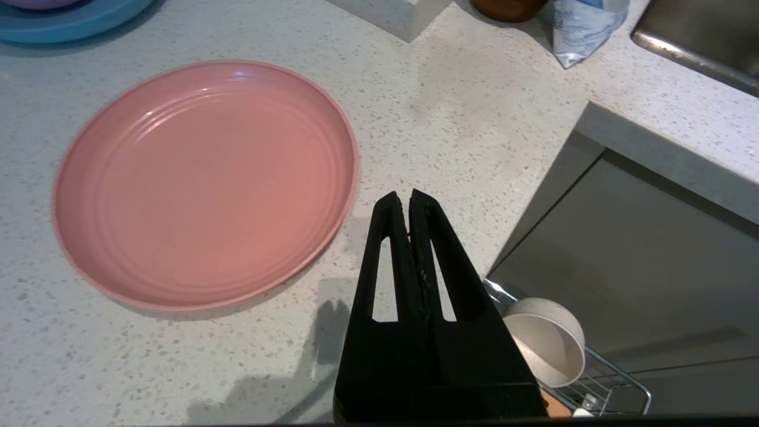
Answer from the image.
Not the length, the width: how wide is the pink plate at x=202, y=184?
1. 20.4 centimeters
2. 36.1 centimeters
1
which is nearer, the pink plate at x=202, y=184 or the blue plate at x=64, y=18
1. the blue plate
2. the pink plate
2
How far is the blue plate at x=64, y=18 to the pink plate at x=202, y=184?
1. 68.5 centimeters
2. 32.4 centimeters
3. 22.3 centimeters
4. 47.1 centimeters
3
